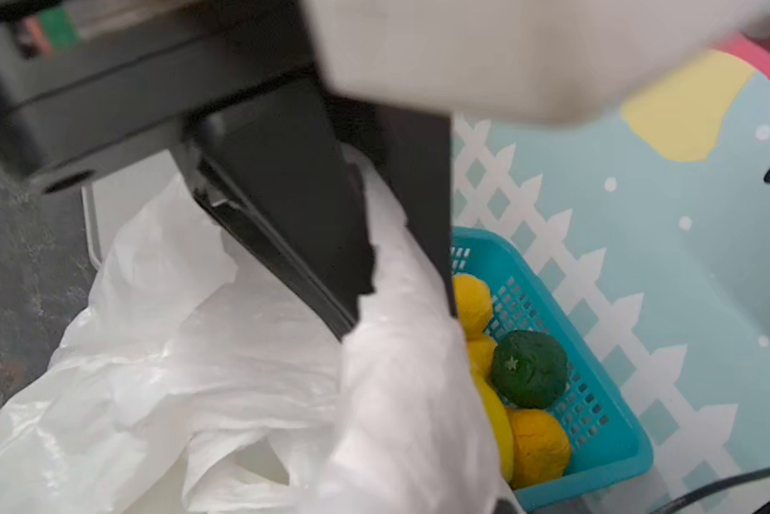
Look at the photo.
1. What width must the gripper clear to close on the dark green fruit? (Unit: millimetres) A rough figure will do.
67 millimeters
